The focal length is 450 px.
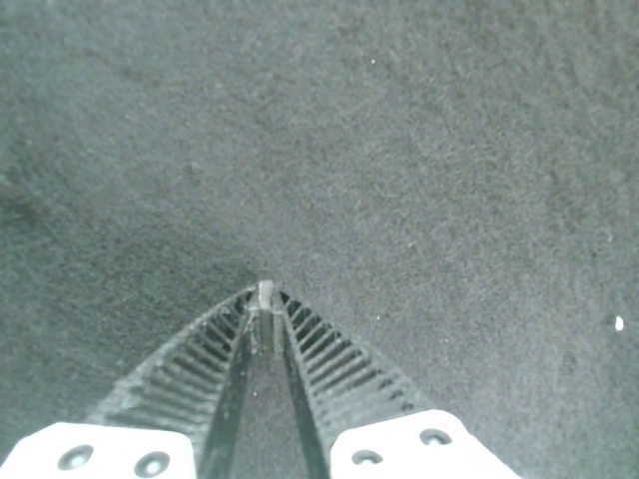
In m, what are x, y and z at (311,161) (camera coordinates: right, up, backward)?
(0.001, 0.020, -0.127)

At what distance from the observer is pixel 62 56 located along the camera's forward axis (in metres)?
0.121

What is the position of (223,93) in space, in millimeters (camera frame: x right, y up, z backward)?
(-23, 38, -124)

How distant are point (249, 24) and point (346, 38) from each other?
0.027 m

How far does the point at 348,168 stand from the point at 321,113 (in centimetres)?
1.7

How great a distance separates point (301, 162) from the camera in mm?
127

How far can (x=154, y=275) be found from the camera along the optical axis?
0.408 ft

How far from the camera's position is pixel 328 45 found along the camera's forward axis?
12.6 cm

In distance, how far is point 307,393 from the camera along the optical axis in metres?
0.087

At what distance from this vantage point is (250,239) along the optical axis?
126 mm

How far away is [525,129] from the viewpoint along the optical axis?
13.1cm

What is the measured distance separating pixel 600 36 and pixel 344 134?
8.1 centimetres

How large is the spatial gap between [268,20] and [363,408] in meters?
0.101

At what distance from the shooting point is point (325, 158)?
5.01 inches

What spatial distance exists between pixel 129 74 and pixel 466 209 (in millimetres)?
100

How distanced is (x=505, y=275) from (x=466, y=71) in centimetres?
6.0

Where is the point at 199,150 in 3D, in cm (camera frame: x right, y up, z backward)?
(-3.0, 2.2, -12.4)

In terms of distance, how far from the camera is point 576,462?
135 mm
